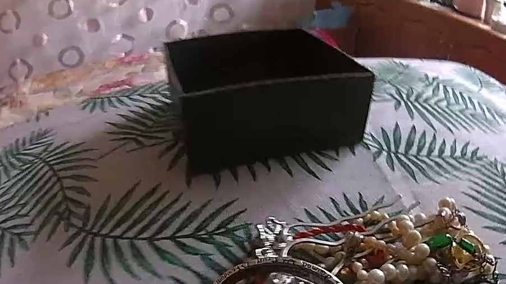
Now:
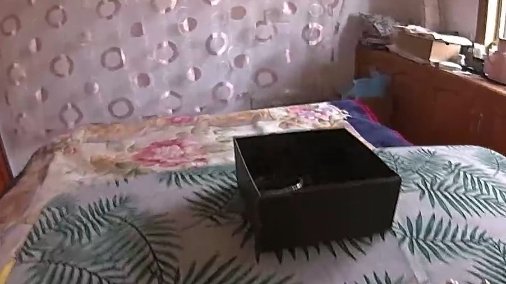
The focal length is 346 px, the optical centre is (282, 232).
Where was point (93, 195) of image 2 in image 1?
[11, 135]
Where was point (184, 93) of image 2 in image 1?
[137, 35]
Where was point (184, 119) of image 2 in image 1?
[134, 58]
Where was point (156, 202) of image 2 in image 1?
[75, 131]
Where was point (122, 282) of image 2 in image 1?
[24, 232]
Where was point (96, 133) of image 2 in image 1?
[43, 82]
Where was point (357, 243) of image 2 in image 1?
[319, 158]
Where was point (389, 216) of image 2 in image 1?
[359, 123]
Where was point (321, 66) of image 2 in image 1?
out of view
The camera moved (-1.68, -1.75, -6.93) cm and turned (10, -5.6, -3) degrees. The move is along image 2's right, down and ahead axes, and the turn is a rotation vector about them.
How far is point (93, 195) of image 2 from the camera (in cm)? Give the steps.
Match in image 1: (11, 135)
Lens distortion: too large to triangulate
Depth by eye: about 36.8 cm
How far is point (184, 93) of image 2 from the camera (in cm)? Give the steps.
Match in image 1: (137, 35)
Lens distortion: too large to triangulate
Depth by eye: about 195.7 cm
